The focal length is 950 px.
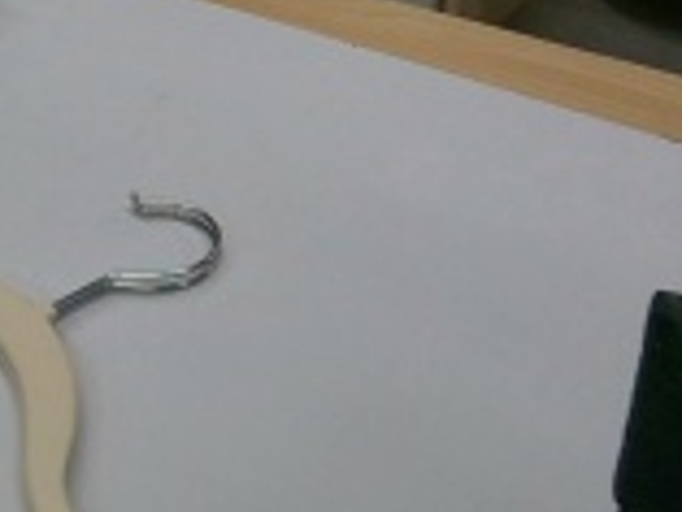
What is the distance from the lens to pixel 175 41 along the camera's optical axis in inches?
18.95

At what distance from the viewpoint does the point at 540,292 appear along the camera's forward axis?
35.3 centimetres

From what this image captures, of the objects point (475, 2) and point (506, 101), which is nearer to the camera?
point (506, 101)

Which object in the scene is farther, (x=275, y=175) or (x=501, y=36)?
(x=501, y=36)

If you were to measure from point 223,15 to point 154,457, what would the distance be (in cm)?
29.6

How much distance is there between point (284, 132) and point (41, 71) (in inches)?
5.11

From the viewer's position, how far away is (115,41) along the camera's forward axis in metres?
0.478

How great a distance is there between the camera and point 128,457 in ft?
0.910

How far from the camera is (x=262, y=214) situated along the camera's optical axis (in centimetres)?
37.6

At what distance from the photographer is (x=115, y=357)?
0.309m

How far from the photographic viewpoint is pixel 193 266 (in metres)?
0.341

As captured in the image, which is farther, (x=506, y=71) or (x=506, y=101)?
(x=506, y=71)

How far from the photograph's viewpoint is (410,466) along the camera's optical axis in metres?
0.288

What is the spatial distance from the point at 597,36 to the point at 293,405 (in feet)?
5.442

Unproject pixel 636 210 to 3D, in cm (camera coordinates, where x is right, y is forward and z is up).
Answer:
(10.7, 39.5, 1.7)

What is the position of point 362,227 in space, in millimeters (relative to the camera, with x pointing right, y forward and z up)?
(6, 374, 11)

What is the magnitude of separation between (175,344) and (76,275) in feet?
0.171

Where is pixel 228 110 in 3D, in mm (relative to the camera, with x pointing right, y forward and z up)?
(-52, 433, 66)

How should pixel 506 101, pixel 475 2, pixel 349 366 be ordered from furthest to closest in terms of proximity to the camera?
pixel 475 2 → pixel 506 101 → pixel 349 366

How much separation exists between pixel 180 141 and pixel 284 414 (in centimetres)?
16.0

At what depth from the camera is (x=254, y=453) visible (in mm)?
285

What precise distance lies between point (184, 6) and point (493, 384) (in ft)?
0.970

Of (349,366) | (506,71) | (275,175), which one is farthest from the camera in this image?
(506,71)
